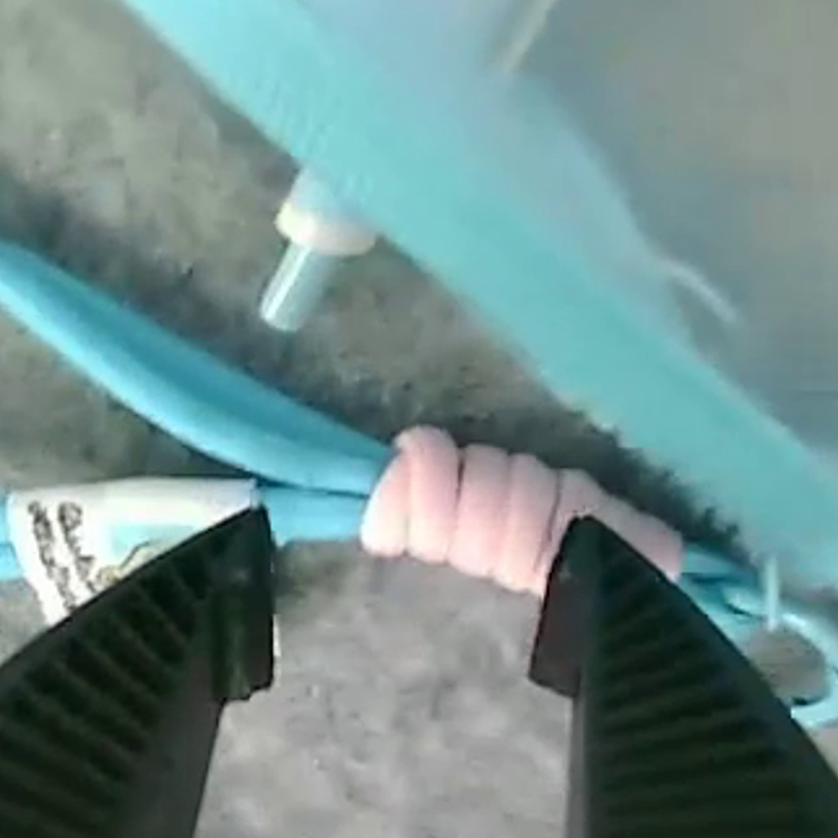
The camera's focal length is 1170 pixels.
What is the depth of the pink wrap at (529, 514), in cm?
14.3
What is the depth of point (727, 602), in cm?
13.8
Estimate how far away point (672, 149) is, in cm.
12.7
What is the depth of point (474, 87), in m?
0.130
